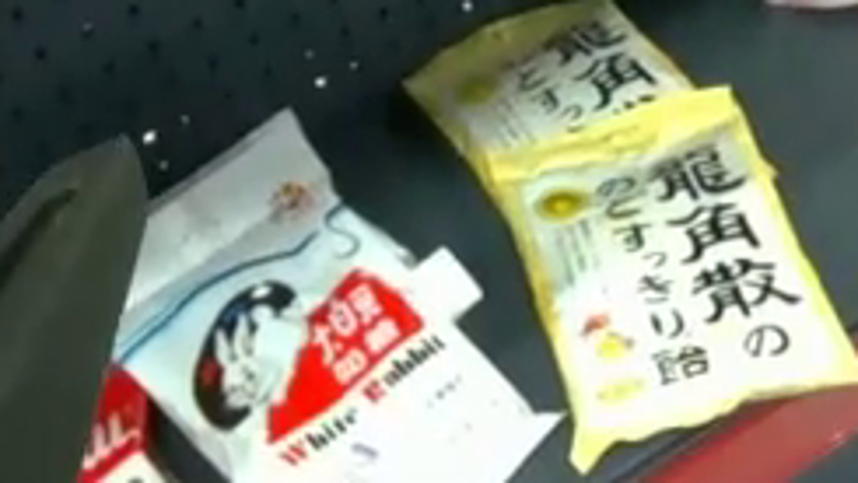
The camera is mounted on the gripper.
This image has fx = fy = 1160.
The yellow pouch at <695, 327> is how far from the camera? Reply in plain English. Maybe 51.8 centimeters.
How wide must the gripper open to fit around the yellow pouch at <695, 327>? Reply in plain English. Best guess: 12.2 centimeters.
